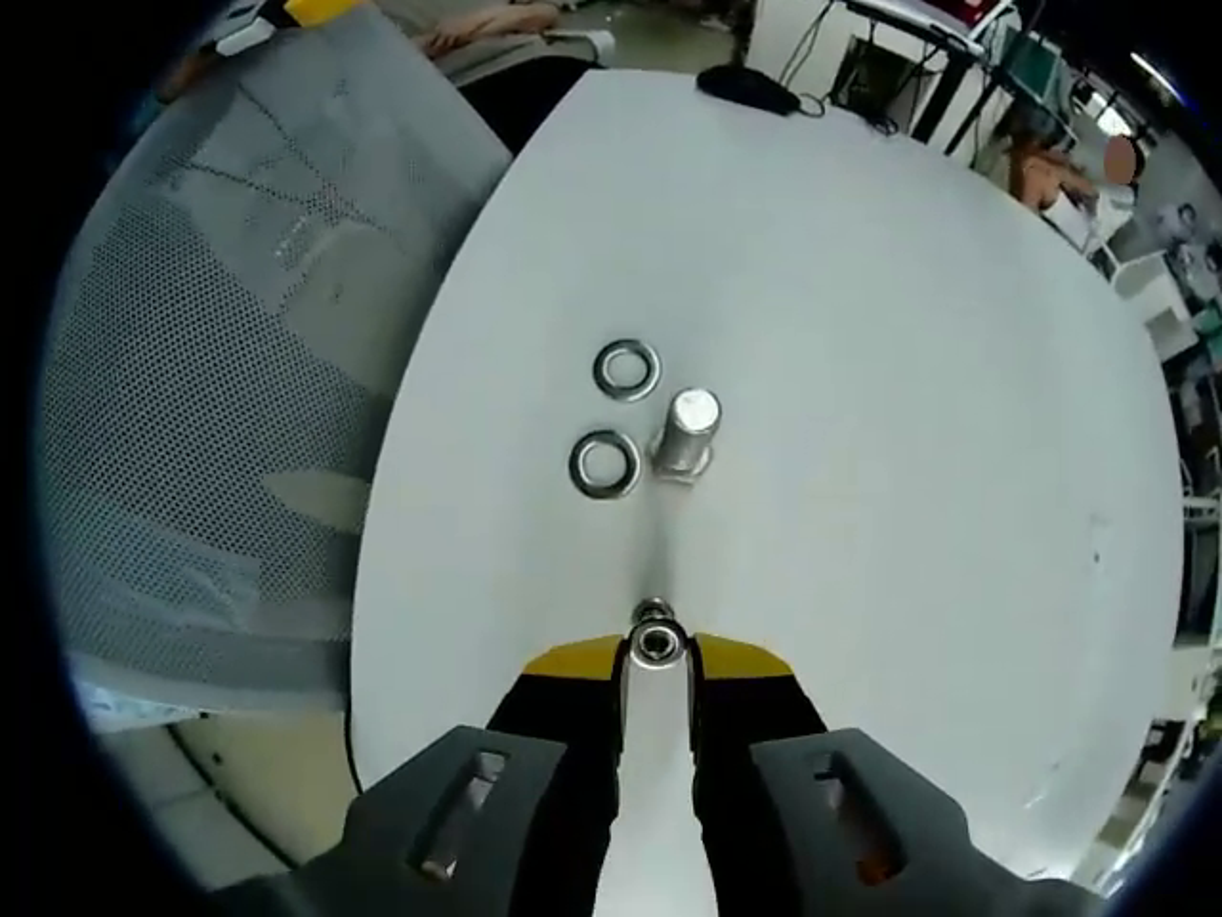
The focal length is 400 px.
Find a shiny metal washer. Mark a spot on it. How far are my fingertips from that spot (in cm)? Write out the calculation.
Where the fingertips would meet: pixel (675, 622), depth ≈ 12.8 cm
Shiny metal washer: pixel (621, 348), depth ≈ 21.8 cm
Forward = object depth - fingertip depth = 21.8 - 12.8 = 9.0 cm
Right of the fingertips ≈ -2.3 cm
Down from the fingertips ≈ -11.6 cm
Distance = √(forward² + right² + down²) = √(9.0² + (-2.3)² + (-11.6)²) = 14.9 cm
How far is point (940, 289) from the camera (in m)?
0.24
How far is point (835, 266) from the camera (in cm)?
23.7
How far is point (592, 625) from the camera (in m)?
0.19
